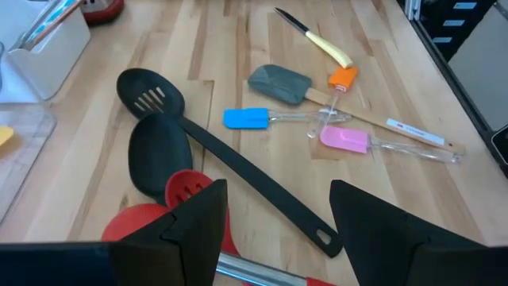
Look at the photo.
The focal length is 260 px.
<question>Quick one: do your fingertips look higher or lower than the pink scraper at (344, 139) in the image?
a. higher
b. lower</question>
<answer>b. lower</answer>
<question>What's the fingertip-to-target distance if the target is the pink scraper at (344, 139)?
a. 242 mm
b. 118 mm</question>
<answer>a. 242 mm</answer>
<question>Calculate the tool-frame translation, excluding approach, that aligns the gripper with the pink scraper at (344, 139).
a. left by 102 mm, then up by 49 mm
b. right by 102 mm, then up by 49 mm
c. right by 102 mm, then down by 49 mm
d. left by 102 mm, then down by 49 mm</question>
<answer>c. right by 102 mm, then down by 49 mm</answer>
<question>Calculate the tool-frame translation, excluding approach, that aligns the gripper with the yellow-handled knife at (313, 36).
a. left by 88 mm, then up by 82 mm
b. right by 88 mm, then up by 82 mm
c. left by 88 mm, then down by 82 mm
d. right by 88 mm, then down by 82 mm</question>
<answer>b. right by 88 mm, then up by 82 mm</answer>
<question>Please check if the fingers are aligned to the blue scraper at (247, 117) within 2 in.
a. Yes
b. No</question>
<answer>a. Yes</answer>
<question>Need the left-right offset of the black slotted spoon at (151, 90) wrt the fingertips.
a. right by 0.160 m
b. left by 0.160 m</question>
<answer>b. left by 0.160 m</answer>
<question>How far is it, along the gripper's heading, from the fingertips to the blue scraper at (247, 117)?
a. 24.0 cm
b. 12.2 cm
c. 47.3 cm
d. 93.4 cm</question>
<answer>a. 24.0 cm</answer>
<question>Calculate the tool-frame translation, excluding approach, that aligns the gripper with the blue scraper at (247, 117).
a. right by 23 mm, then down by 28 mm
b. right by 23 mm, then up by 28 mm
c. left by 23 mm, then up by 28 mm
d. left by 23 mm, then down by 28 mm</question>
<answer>d. left by 23 mm, then down by 28 mm</answer>
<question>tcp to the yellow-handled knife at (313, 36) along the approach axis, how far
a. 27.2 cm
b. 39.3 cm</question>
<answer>b. 39.3 cm</answer>
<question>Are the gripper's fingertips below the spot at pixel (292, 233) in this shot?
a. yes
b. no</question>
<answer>b. no</answer>
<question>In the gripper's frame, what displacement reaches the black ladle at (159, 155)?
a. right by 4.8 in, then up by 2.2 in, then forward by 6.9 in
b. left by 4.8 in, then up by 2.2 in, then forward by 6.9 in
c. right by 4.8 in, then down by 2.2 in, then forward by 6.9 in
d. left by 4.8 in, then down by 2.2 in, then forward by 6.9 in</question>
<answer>d. left by 4.8 in, then down by 2.2 in, then forward by 6.9 in</answer>
